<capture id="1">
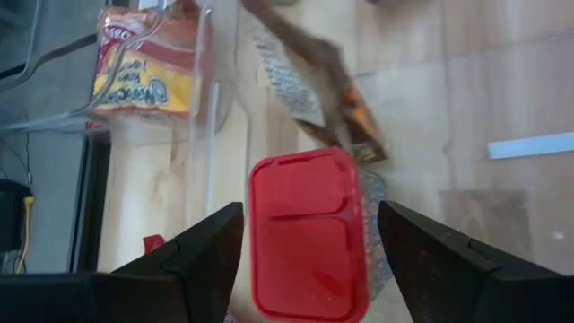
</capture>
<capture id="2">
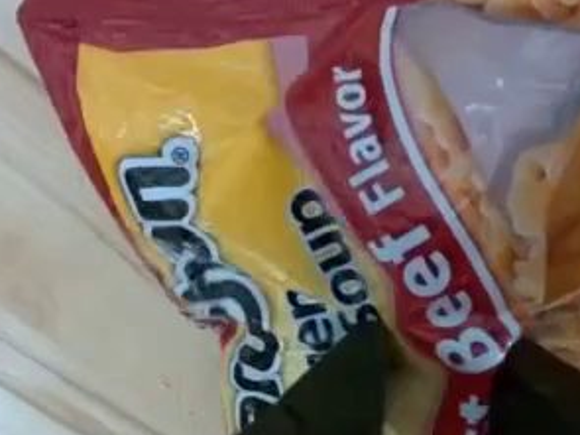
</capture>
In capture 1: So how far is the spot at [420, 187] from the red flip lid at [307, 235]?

3.9 in

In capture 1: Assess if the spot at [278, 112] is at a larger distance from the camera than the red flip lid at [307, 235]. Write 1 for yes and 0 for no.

1

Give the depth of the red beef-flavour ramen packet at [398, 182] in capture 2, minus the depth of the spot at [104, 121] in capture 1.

-7.8 in

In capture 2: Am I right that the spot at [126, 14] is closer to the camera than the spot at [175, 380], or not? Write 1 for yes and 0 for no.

1

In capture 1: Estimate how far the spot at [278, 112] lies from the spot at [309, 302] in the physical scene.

6.1 in

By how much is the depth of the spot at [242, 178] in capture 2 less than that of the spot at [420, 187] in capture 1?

3.2 in

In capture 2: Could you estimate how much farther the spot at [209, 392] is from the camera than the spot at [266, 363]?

2.3 in

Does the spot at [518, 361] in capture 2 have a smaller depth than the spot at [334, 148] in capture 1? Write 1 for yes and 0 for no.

1

